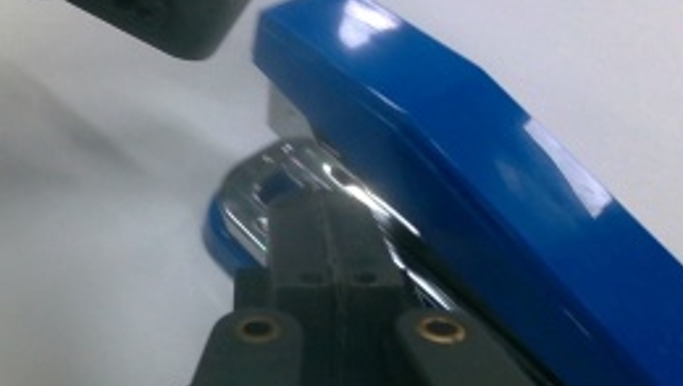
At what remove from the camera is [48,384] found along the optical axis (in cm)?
11.5

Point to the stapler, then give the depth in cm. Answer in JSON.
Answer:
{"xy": [505, 203], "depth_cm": 9.5}

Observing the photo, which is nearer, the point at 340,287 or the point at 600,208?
the point at 340,287

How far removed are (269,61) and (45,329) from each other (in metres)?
0.08

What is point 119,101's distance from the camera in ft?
0.59

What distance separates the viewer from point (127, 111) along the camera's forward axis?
0.18 m

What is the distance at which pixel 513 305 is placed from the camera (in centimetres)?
9.8

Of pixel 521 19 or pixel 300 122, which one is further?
pixel 521 19

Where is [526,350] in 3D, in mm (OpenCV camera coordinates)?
(29, 25, 96)

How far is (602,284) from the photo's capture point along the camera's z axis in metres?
0.09

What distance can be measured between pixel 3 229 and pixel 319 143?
91mm

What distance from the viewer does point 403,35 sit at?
0.11 metres

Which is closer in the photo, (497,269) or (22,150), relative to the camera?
(497,269)

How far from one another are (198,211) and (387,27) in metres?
0.07

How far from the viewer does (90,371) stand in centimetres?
11.9

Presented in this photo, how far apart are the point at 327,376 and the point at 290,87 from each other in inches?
2.41

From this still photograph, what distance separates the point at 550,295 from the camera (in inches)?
3.63

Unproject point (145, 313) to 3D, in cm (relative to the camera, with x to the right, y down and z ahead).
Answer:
(-4.6, 2.9, 13.0)
